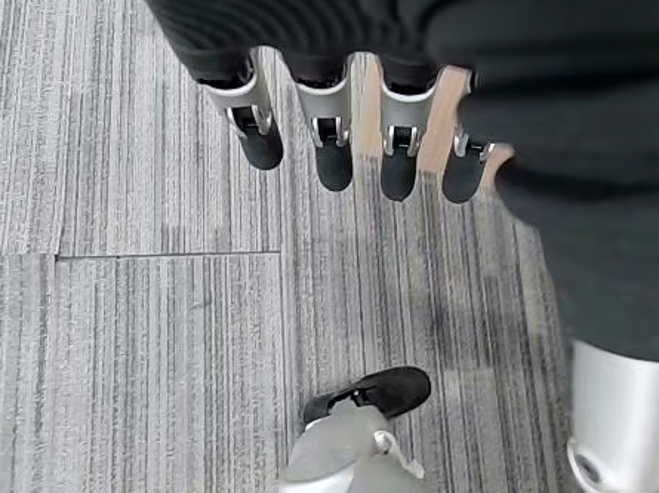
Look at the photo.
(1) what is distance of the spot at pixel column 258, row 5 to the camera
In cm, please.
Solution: About 8.2 cm
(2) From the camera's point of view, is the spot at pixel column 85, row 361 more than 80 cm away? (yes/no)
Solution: No
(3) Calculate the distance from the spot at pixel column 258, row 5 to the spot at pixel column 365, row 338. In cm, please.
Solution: About 59.5 cm
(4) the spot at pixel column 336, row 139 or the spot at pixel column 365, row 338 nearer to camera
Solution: The spot at pixel column 336, row 139
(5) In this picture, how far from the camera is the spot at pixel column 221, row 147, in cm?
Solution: About 72.4 cm
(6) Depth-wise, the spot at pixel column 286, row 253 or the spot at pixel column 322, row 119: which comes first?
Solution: The spot at pixel column 322, row 119
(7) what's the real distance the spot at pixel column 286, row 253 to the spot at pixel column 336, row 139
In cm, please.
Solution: About 51.3 cm
